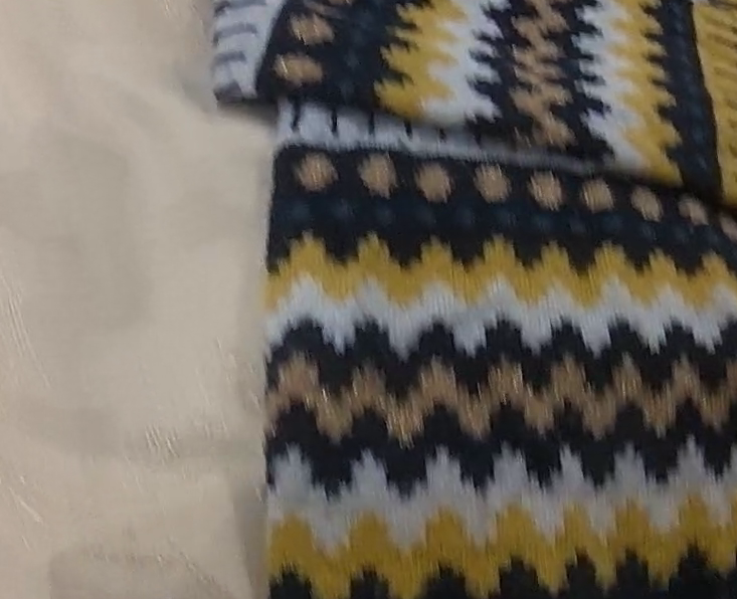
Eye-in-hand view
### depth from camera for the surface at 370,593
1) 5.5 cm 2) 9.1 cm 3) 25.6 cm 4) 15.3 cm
4

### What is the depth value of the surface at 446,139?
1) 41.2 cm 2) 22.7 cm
2

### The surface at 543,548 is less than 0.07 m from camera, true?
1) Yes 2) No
2

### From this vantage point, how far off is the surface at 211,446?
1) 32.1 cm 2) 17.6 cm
2

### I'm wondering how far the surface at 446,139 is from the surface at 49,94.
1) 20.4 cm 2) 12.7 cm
2

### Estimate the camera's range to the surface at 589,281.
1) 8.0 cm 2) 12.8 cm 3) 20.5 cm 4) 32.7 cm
3

